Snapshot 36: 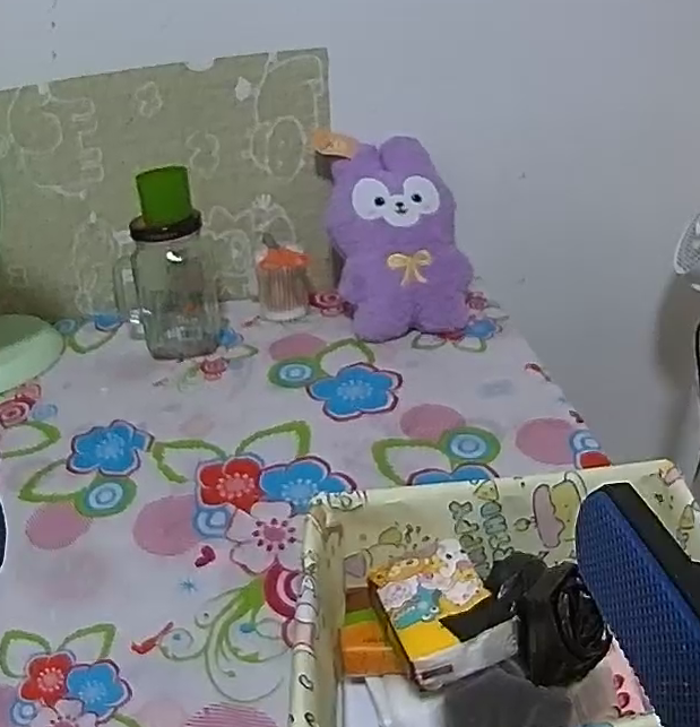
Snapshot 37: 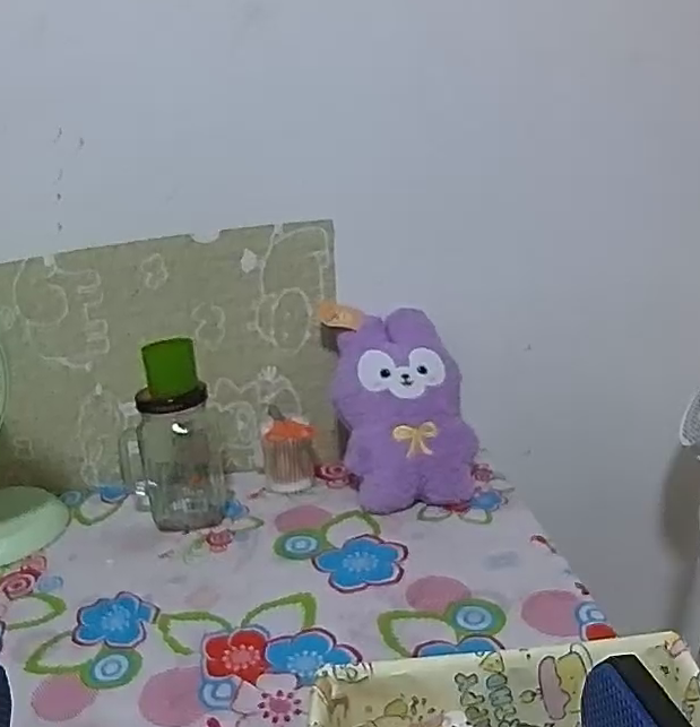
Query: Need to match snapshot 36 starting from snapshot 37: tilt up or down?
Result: down
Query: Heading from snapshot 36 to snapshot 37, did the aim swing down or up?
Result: up
